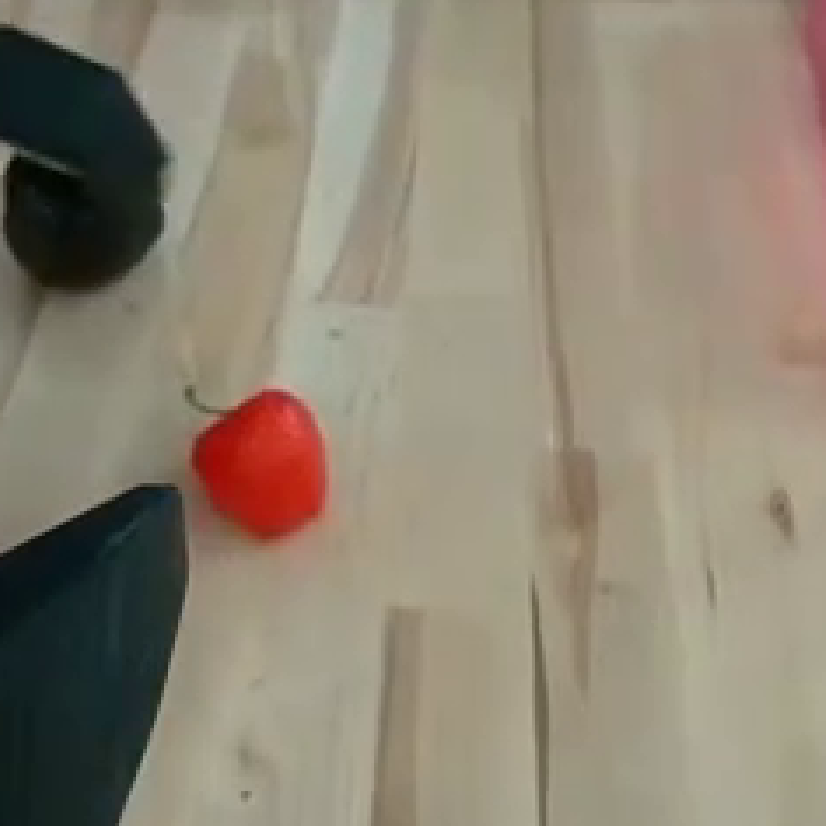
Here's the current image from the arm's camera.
The real width of the small red strawberry at 257,456 is roughly 3.7 centimetres.
